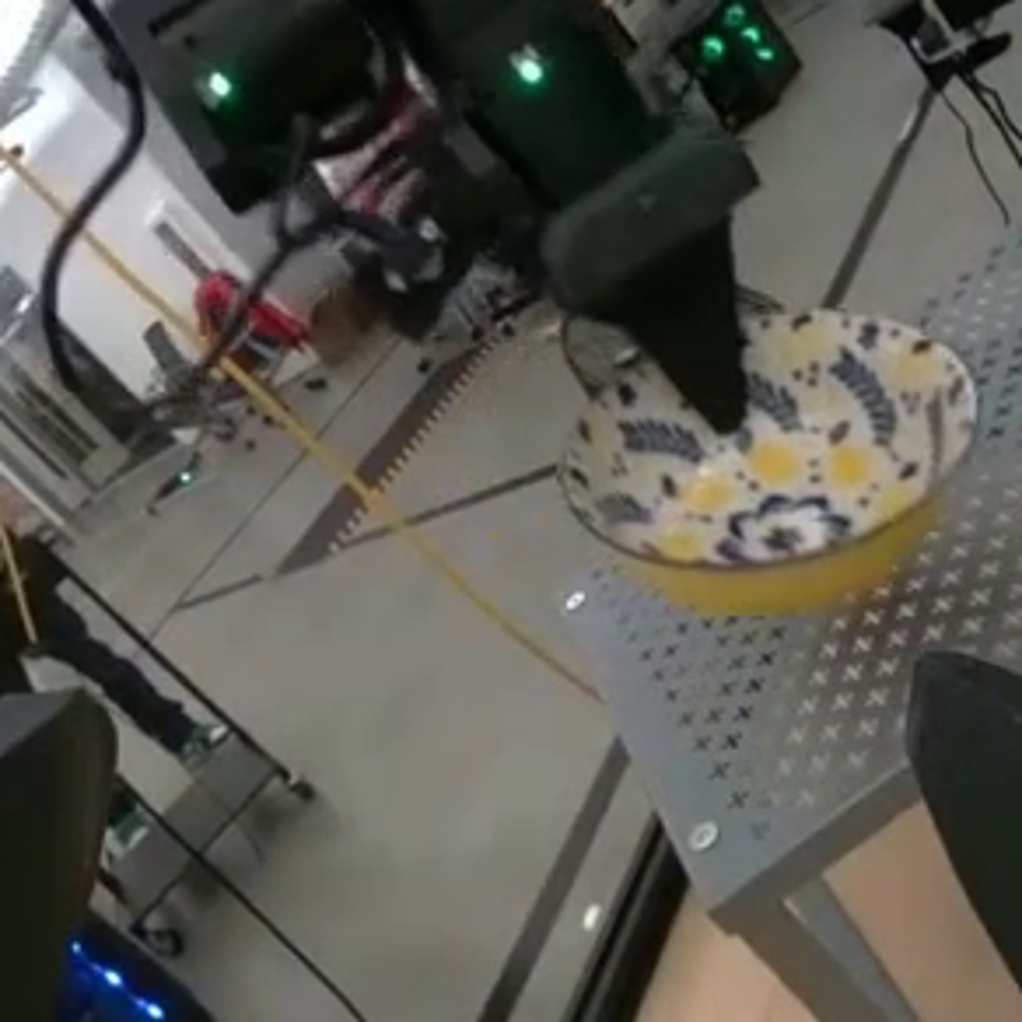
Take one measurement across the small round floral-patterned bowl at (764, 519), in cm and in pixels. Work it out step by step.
True size ≈ 12.1 cm
Opposite edges: (561, 462), (957, 462)
Size in the image = 957 − 561 = 396 px
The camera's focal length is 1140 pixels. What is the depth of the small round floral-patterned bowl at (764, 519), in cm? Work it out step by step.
Depth = focal length × true size ÷ size in the image = 1140 × 12.1 ÷ 396 = 34.8 cm
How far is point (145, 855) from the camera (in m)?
2.925
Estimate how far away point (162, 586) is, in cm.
493.2
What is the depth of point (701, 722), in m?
0.358
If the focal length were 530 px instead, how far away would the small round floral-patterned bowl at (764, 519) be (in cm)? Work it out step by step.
Depth = focal length × true size ÷ size in the image = 530 × 12.1 ÷ 396 = 16.2 cm
